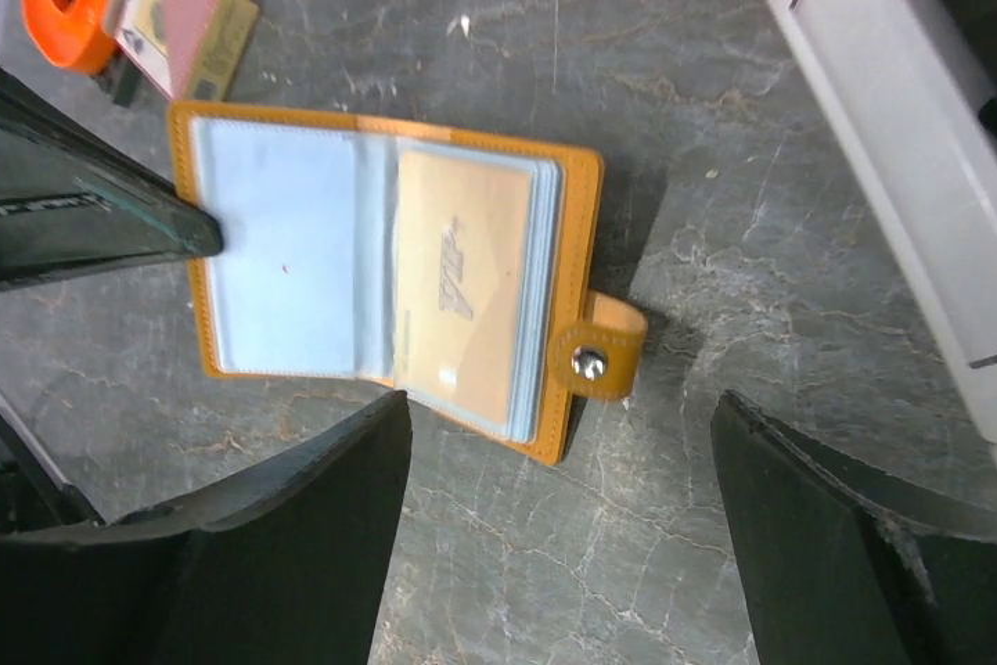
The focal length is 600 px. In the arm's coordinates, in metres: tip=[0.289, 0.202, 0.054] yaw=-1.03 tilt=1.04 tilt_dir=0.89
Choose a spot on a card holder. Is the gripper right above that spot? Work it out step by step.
Card holder: at (396, 276)
Spot straight below the gripper: (619, 396)
Gap right in the picture ≈ -0.084 m
Gap up in the picture ≈ 0.041 m
Picture right, in the arm's axes = (cos(yaw), sin(yaw)) = (cos(-1.03), sin(-1.03)) = (0.515, -0.857)
Picture up, in the arm's axes = (-sin(yaw), cos(yaw)) = (0.857, 0.515)
Move = gap right * picture right + gap up * picture up = -0.084 * (0.515, -0.857) + 0.041 * (0.857, 0.515) = (-0.008, 0.093) m
New position = tip + move = (0.289, 0.202) + (-0.008, 0.093) = (0.281, 0.295) m
Length of the move = sqrt((-0.008)^2 + 0.093^2) = 0.093 m
Lined up (within 0.02 m)? 0.093 >= 0.02, so no
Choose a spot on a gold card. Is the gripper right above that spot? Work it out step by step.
Gold card: at (461, 220)
Spot straight below the gripper: (619, 396)
Gap right in the picture ≈ -0.049 m
Gap up in the picture ≈ 0.055 m
Picture right, in the arm's axes = (cos(yaw), sin(yaw)) = (cos(-1.03), sin(-1.03)) = (0.515, -0.857)
Picture up, in the arm's axes = (-sin(yaw), cos(yaw)) = (0.857, 0.515)
Move = gap right * picture right + gap up * picture up = -0.049 * (0.515, -0.857) + 0.055 * (0.857, 0.515) = (0.022, 0.070) m
New position = tip + move = (0.289, 0.202) + (0.022, 0.070) = (0.311, 0.272) m
Length of the move = sqrt(0.022^2 + 0.070^2) = 0.073 m
Lined up (within 0.02 m)? 0.073 >= 0.02, so no
